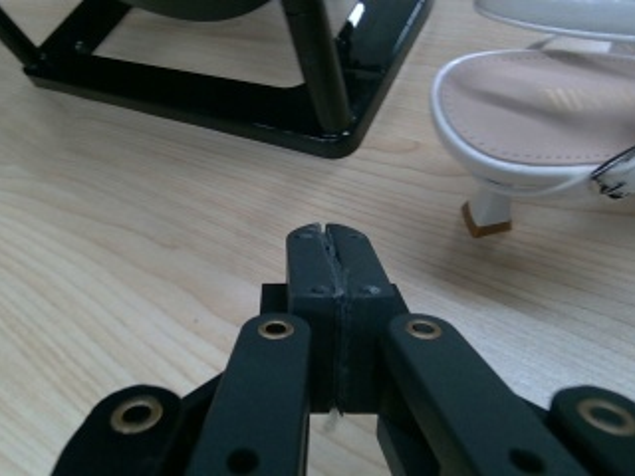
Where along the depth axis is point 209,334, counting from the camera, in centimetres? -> About 18.4 cm
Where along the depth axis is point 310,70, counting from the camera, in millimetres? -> About 176 mm
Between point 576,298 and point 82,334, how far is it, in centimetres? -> About 21.0 cm
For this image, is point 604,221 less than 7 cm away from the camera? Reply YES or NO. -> NO
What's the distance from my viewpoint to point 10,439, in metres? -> About 0.181 m
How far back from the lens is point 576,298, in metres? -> About 0.161 m
